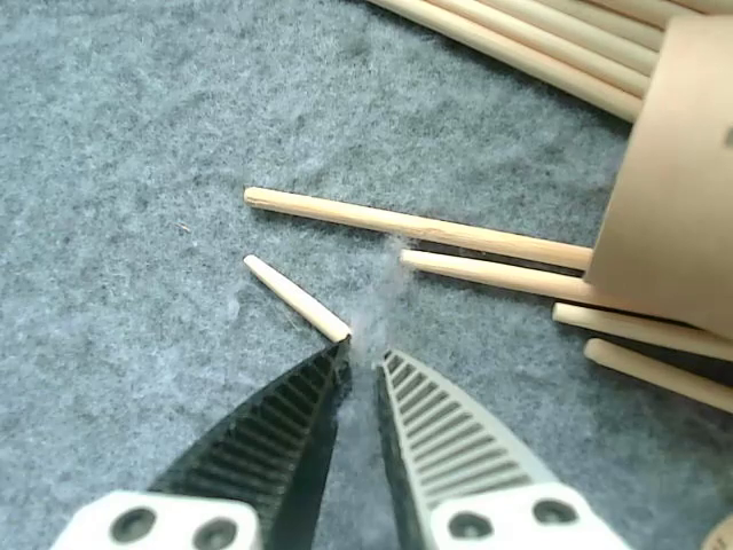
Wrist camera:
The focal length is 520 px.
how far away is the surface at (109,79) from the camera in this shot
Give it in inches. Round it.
7 inches

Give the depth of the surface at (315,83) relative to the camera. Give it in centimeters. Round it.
15 centimeters

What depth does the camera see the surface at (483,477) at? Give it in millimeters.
78 millimeters

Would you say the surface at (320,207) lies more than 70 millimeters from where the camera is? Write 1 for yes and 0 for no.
1

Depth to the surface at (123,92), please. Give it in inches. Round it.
6 inches

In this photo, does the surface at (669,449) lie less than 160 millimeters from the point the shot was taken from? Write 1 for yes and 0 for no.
1

